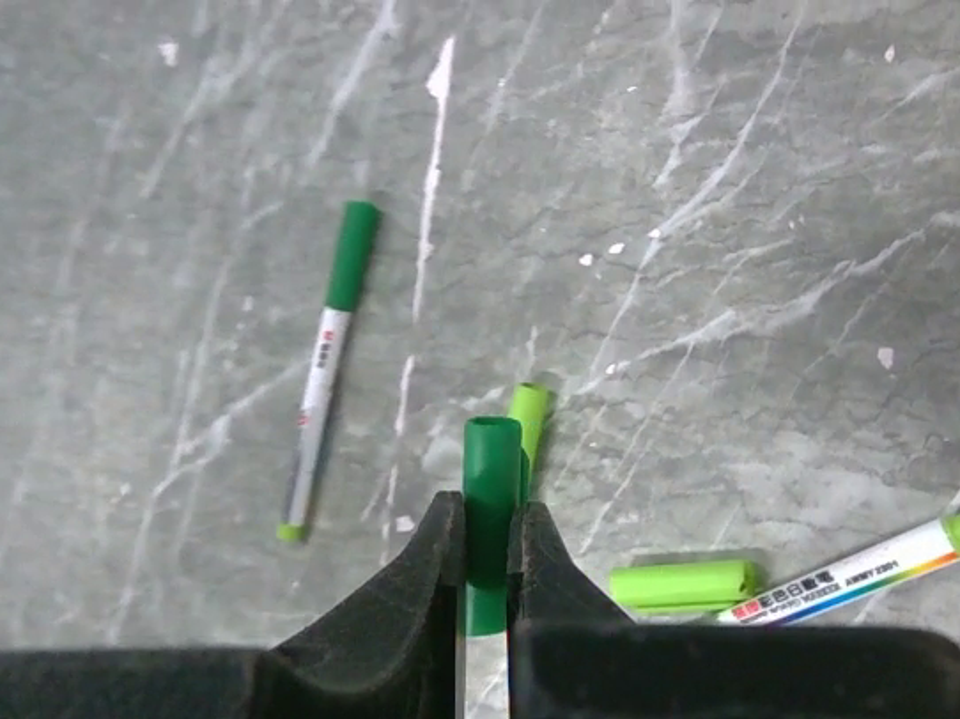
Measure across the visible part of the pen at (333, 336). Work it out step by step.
Physical size: about 14.2 cm
Edge pixels: (289, 541), (364, 200)
Apparent size = sqrt((364 - 289)^2 + (541 - 200)^2) = 349 px
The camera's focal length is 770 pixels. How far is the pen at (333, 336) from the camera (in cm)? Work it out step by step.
Depth = focal length * physical size / apparent size = 770 * 14.2 / 349 = 31.3 cm
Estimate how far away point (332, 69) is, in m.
0.303
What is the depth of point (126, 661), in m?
0.034
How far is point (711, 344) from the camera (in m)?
0.221
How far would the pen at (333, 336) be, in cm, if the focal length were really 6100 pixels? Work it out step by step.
Depth = focal length * physical size / apparent size = 6100 * 14.2 / 349 = 248.2 cm
